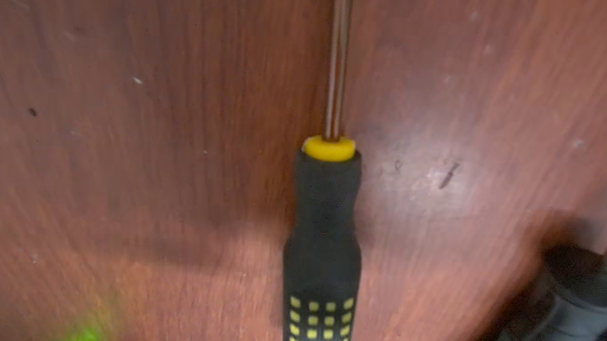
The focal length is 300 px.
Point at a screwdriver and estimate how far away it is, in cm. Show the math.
Location: (321, 262)
Opposite edges: (296, 162), (360, 162)
Size in the image = 360 - 296 = 64 px
Physical size ≈ 1.8 cm
Distance from the camera = focal length × physical size / size in the image = 300 × 1.8 / 64 = 8.4 cm
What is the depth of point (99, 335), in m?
0.132
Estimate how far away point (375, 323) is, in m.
0.134
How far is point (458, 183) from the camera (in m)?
0.099
